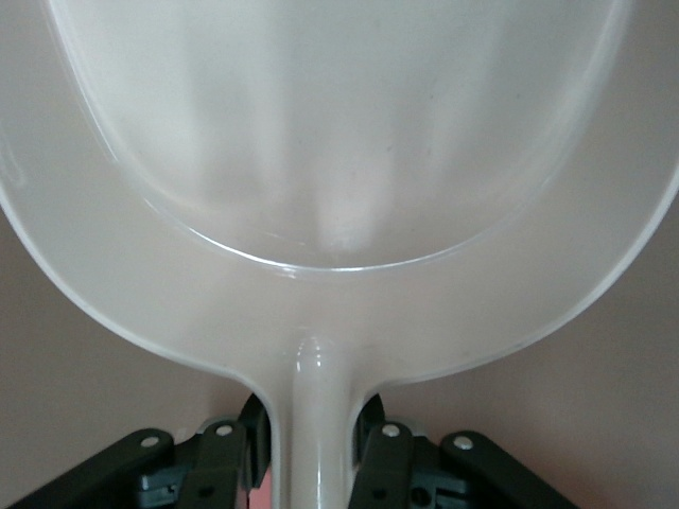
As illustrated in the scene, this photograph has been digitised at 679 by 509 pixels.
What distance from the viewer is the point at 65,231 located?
0.124 metres

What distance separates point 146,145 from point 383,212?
0.313 feet

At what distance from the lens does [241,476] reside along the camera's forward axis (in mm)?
94

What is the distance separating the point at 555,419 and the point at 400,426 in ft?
0.627

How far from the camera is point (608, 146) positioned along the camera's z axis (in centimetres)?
13.4

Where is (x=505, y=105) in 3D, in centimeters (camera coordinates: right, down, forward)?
(6.0, -5.6, 15.0)

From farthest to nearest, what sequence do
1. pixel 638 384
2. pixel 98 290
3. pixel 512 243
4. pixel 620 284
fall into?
pixel 638 384, pixel 620 284, pixel 512 243, pixel 98 290

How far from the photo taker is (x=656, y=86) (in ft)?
0.417

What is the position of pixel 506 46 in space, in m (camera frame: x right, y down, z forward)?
(0.057, -0.075, 0.143)

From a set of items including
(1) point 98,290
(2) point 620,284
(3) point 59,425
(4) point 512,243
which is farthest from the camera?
(3) point 59,425

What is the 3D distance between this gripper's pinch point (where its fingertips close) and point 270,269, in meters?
0.062

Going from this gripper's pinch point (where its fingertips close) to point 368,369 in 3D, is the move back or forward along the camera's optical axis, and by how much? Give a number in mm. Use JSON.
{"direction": "back", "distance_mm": 29}

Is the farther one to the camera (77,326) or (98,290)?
(77,326)

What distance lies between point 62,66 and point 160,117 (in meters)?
0.033

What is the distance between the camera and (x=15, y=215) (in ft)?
0.368

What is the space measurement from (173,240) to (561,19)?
0.161m

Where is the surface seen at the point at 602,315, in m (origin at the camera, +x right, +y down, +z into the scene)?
(0.148, 0.032, 0.232)

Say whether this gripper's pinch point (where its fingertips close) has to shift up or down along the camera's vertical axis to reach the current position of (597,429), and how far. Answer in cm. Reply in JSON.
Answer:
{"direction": "down", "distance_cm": 4.8}

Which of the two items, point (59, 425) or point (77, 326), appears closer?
point (77, 326)

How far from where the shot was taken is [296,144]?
0.521 ft

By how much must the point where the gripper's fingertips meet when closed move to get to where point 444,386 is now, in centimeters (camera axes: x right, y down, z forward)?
(7.4, 1.7, 9.2)

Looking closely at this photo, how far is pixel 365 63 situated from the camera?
146 millimetres

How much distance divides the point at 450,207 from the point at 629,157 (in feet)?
0.201

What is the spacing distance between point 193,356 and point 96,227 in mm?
54

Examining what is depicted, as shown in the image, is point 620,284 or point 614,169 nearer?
point 614,169

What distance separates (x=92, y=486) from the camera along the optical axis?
9.3 cm

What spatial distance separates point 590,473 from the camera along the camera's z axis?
27.5cm
